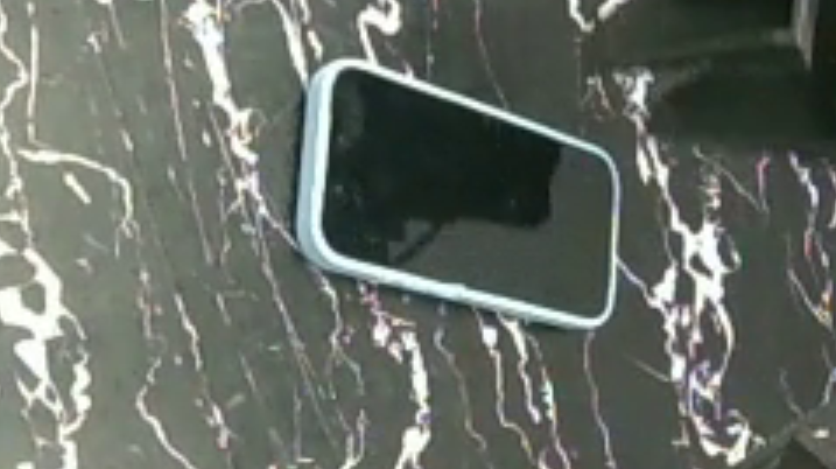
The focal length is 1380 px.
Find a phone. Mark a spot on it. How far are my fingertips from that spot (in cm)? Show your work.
Where the fingertips would meet: at (369, 462), depth ~ 14.9 cm
Phone: at (431, 194), depth ~ 50.4 cm
Ahead = object depth - fingertip depth = 50.4 - 14.9 = 35.5 cm
Right of the fingertips ~ 1.8 cm
Down from the fingertips ~ -5.5 cm
Total distance = sqrt(ahead**2 + right**2 + down**2) = sqrt(35.5**2 + 1.8**2 + (-5.5)**2) = 36.0 cm
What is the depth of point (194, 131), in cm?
45.3
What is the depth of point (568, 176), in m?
0.558
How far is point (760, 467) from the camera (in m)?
0.628
